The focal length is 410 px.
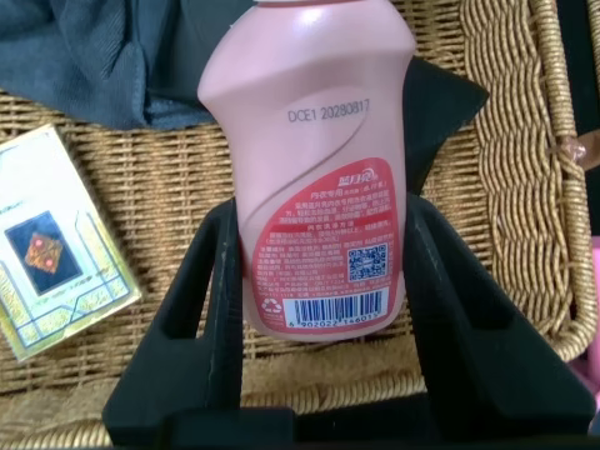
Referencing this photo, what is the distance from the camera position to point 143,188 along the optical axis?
21.6 centimetres

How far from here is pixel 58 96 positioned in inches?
7.92

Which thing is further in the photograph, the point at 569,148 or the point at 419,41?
the point at 419,41

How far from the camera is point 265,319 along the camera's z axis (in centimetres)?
10.6

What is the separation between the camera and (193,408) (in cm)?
6.5

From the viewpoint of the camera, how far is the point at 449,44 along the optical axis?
0.26m

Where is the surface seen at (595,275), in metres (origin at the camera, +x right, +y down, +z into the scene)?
(0.144, 0.025, 0.201)

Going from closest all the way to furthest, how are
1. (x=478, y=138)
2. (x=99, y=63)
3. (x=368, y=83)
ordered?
(x=368, y=83), (x=99, y=63), (x=478, y=138)

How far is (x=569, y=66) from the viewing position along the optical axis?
283 mm

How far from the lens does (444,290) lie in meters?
0.08

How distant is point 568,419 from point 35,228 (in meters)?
0.21

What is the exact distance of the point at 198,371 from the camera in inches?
2.77

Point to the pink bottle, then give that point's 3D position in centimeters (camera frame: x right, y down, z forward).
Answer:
[318, 163], at (0.4, -1.4, 9.1)

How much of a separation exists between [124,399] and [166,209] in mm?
162

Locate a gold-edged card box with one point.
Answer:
[30, 250]

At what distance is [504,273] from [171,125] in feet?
0.68

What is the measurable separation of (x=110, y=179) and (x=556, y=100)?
0.23 meters

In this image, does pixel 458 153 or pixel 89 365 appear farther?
pixel 458 153

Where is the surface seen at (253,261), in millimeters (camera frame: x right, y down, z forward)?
(-12, 9, 103)
